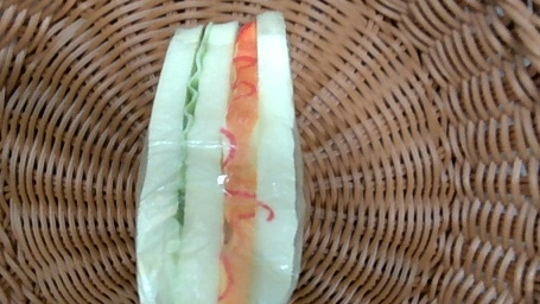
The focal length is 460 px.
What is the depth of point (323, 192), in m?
0.217
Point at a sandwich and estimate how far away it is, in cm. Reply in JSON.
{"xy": [220, 216], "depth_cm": 13.8}
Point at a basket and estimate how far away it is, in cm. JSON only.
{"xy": [439, 108], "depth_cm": 20.9}
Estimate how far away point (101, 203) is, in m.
0.222
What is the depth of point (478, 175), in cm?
20.1
